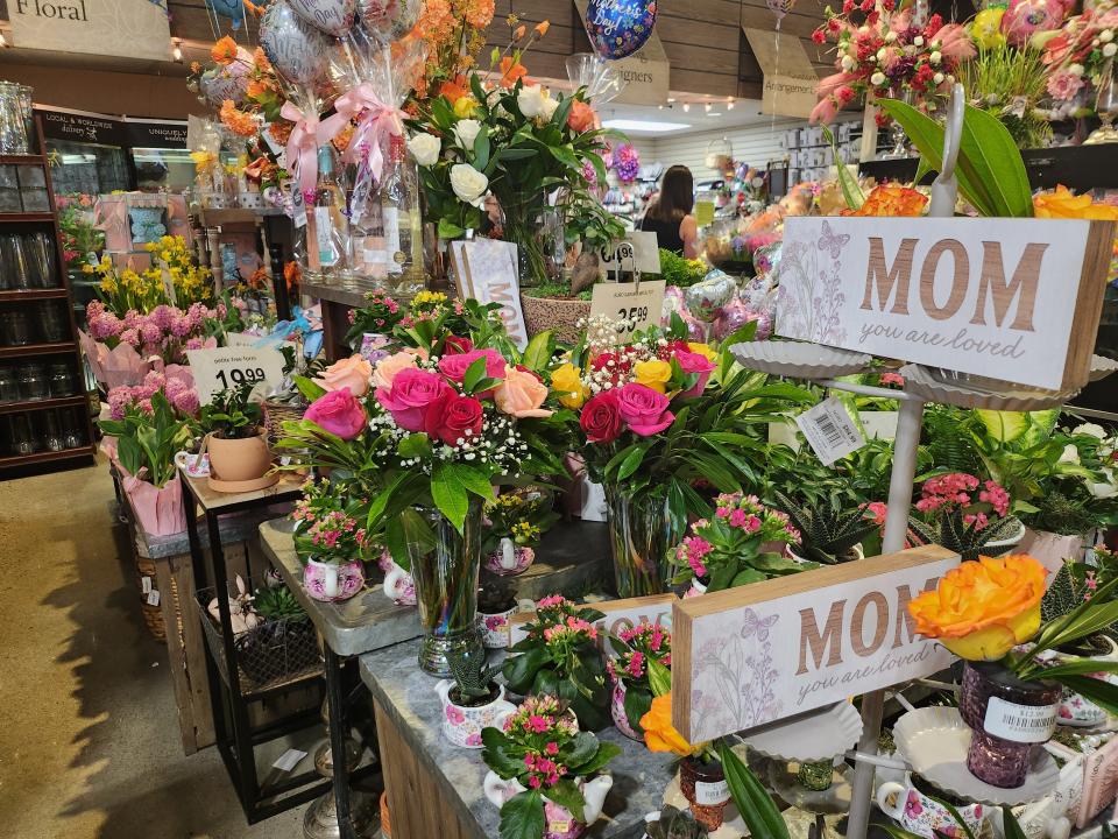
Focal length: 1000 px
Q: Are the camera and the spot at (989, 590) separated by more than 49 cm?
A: Yes.
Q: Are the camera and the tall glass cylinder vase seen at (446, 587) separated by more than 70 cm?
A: Yes.
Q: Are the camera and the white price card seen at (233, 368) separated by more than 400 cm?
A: No.
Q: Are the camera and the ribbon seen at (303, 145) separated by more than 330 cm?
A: No.
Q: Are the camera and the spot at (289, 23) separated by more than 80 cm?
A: Yes.
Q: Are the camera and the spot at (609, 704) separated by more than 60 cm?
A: Yes.
